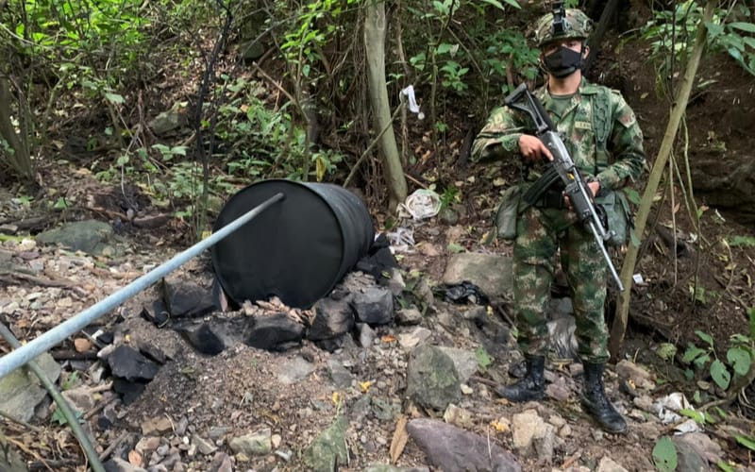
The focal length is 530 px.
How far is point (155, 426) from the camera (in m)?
2.121
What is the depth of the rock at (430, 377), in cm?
251.4
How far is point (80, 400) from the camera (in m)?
2.145
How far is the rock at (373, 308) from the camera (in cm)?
296.5
